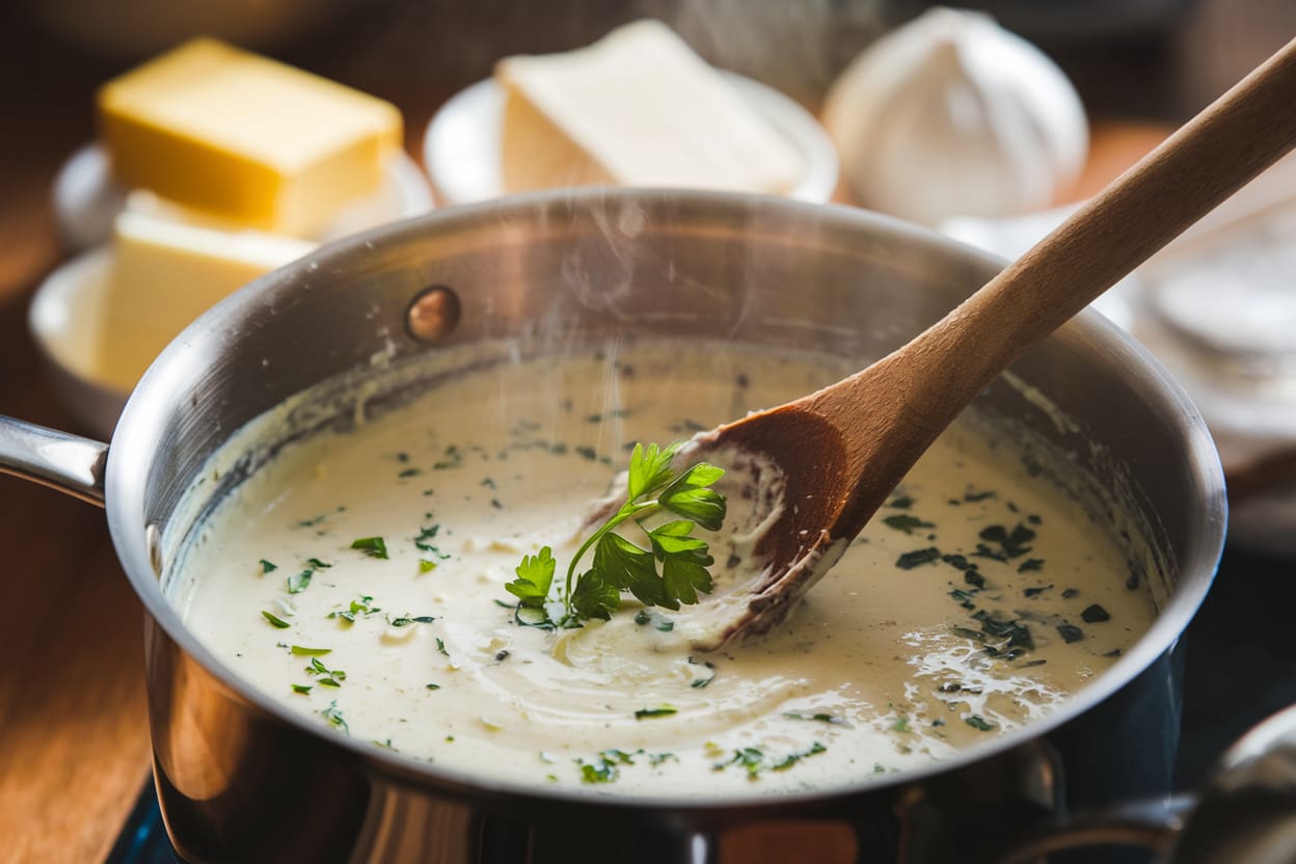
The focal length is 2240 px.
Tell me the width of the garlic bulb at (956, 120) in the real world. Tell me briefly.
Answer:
roughly 7.1 centimetres
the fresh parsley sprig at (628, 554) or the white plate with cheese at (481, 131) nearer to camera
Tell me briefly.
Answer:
The fresh parsley sprig is closer to the camera.
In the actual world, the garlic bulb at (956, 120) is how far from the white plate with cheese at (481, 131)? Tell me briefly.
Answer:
approx 13.1 centimetres
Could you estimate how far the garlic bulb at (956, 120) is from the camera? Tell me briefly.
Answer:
Approximately 60.3 centimetres.
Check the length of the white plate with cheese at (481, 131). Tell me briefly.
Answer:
Roughly 11.1 centimetres at its longest.
